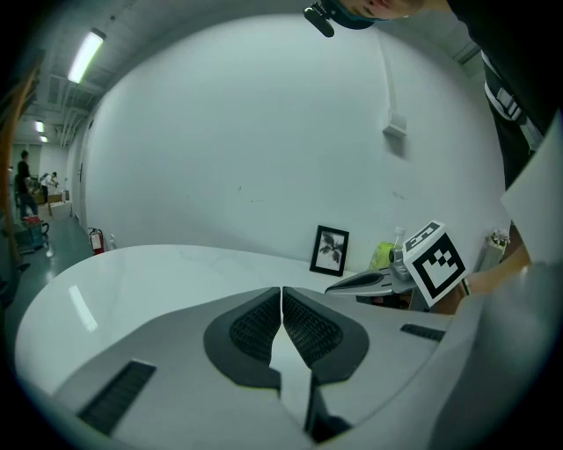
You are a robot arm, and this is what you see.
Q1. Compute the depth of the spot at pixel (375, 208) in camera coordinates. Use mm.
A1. Approximately 430 mm

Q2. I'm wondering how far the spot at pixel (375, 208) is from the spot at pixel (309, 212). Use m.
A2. Approximately 0.250 m

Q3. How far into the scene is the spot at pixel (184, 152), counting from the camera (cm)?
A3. Approximately 48.0 cm

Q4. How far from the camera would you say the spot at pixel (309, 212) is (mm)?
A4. Approximately 460 mm

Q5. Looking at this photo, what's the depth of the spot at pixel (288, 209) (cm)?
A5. Approximately 46.7 cm

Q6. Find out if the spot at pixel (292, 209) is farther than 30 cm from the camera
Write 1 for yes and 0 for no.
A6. 1

